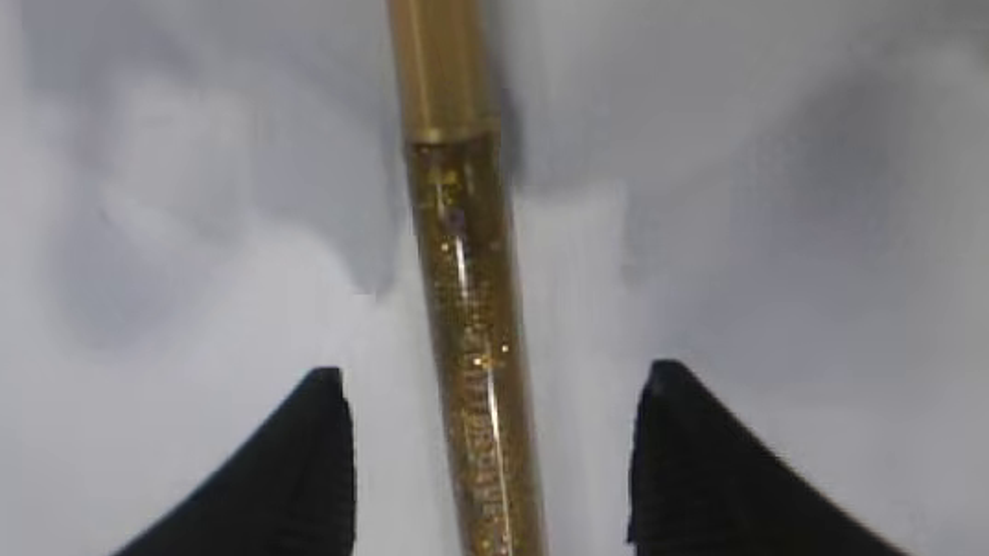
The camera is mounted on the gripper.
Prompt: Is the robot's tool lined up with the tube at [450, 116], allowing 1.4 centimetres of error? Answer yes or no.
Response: no

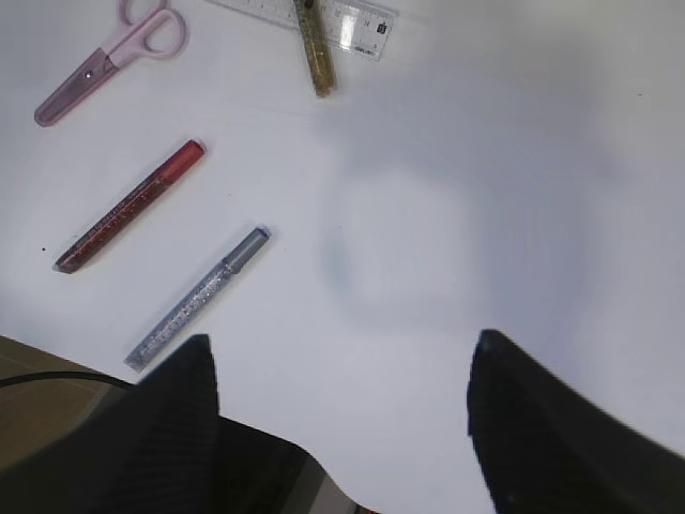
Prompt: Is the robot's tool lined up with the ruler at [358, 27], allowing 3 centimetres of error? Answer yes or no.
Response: no

